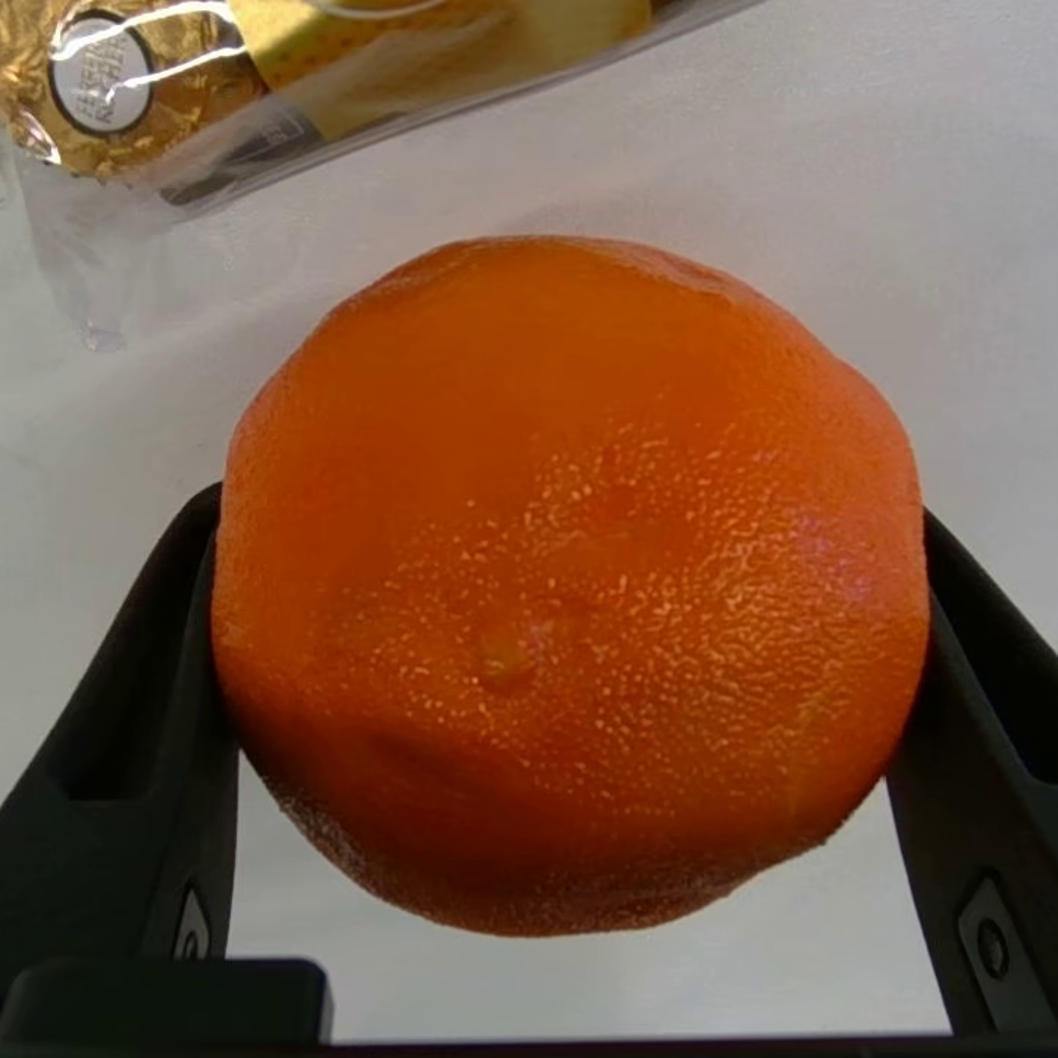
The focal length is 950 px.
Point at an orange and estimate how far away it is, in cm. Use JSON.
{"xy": [566, 589], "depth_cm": 7.1}
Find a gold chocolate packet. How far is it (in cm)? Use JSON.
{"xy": [235, 75], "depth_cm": 9.6}
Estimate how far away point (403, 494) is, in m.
0.075
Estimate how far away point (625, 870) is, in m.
0.076
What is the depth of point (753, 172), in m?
0.131
